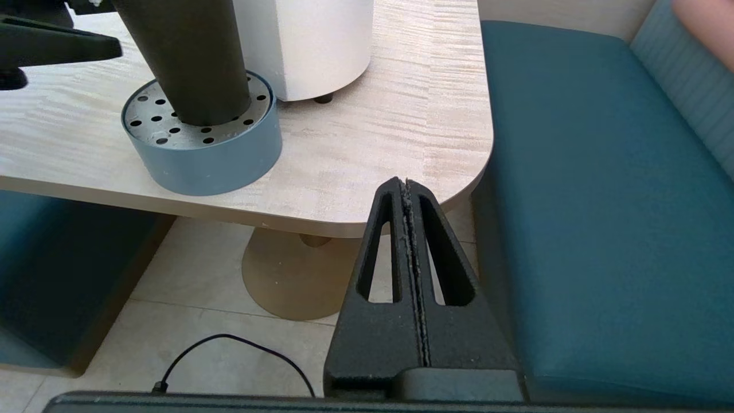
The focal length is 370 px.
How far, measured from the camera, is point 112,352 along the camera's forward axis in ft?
3.179

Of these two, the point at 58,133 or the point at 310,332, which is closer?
the point at 58,133

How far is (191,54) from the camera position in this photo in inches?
9.72

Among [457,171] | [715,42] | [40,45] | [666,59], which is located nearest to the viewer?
[40,45]

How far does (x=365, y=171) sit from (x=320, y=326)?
0.775m

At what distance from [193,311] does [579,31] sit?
1.452 meters

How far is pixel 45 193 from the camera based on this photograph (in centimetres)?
31.8

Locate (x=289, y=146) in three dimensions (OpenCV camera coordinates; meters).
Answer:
(-0.076, -0.057, 0.351)

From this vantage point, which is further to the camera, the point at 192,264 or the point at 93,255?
the point at 192,264

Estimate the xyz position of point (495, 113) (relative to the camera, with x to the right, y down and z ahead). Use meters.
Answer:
(0.305, -0.226, 0.898)

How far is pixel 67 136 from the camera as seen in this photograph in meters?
0.350

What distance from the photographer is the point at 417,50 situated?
0.479 m

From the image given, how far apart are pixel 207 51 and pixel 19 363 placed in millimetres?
1032

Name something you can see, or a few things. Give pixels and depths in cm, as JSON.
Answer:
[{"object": "round perforated drip tray", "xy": [212, 160], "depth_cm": 28.3}, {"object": "dark tapered cup", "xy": [183, 57], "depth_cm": 24.7}]

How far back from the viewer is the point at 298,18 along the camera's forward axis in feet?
1.039

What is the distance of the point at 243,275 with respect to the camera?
109.2 centimetres

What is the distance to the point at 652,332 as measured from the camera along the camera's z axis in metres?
0.559

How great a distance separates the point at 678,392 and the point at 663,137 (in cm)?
57.4
